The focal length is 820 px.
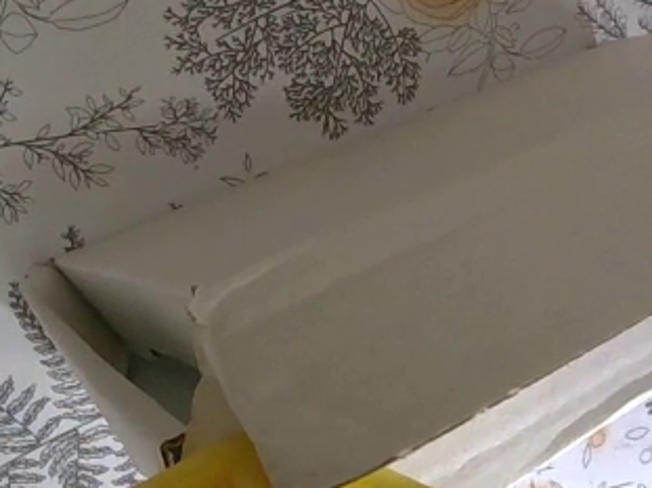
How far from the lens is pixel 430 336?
87 millimetres

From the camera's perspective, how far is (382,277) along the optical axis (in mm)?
92

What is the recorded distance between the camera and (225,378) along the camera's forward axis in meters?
0.08

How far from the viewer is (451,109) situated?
234 mm

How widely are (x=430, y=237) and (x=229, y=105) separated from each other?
0.456 ft

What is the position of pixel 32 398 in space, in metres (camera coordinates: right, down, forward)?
(-0.076, 0.040, 0.210)

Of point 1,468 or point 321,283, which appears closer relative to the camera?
point 321,283

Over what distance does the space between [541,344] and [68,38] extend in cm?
15.6

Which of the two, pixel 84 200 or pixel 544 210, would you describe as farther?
pixel 84 200

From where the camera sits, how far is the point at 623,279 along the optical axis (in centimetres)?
9.5

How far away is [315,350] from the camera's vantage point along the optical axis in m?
0.09

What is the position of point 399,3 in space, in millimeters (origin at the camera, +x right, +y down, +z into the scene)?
(22, -73, 245)

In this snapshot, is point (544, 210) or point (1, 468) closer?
point (544, 210)

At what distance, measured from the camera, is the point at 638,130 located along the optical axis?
11.3cm

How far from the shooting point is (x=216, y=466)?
0.09m

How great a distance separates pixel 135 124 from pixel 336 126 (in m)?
0.06

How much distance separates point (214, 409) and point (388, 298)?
2.2 cm

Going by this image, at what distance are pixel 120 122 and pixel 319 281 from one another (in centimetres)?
13.6

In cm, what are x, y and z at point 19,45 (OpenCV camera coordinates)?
(-7.6, -4.9, 19.5)

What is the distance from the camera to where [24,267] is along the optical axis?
0.669 feet
